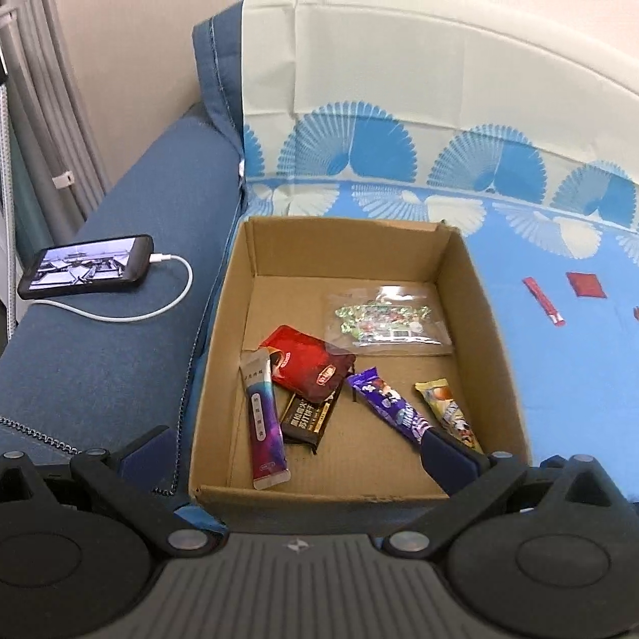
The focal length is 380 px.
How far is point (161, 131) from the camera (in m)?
0.831
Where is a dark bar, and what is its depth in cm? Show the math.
Position in the image: (311, 418)
Edge pixels: (289, 402), (329, 419)
Apparent span = sqrt((329 - 289)**2 + (419 - 402)**2) = 43 px
Real span ~ 4.6 cm
Distance from the camera = focal length * real span / apparent span = 380 * 4.6 / 43 = 40.7 cm
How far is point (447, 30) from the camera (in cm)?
46.0
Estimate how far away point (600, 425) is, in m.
0.390
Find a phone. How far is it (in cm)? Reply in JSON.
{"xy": [88, 266], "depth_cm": 34.9}
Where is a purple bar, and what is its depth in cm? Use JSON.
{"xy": [390, 405], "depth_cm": 37.9}
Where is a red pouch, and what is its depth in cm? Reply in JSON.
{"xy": [306, 362], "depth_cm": 42.2}
